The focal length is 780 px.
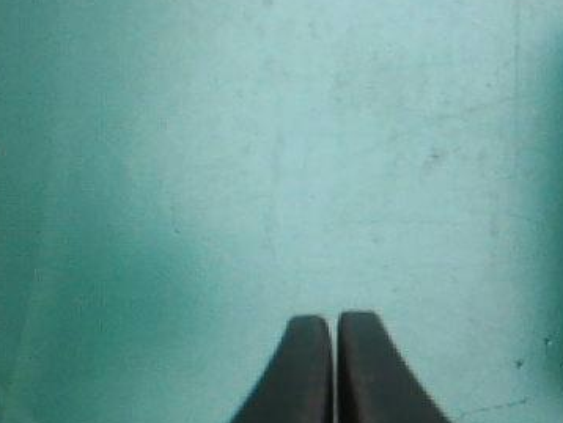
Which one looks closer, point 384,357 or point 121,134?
point 384,357

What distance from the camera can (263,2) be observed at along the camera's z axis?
247 mm

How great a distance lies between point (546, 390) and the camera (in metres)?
0.27

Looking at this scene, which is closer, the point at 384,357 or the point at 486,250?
the point at 384,357

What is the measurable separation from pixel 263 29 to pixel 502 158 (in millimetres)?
95

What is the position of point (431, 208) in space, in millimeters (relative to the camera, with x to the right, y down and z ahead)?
(51, -1, 262)

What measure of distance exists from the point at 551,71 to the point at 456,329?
0.10 meters

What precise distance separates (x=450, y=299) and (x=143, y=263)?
4.06 inches

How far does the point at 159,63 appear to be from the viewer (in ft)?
0.79

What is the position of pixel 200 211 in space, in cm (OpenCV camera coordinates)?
(-2.5, 0.0, 24.4)

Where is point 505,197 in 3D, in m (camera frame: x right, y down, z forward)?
(0.079, -0.005, 0.269)

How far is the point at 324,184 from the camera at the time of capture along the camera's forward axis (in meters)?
0.25

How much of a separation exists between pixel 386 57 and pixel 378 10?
0.053ft

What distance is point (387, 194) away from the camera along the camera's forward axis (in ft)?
0.85

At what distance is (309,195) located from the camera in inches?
9.93

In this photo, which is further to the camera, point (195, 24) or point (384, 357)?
point (195, 24)

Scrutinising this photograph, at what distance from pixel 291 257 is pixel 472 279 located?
0.213 feet

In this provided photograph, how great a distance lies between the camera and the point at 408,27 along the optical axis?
259 mm

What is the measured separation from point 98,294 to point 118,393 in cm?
3.0

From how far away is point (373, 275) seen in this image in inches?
10.15

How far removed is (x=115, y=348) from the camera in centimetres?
24.0
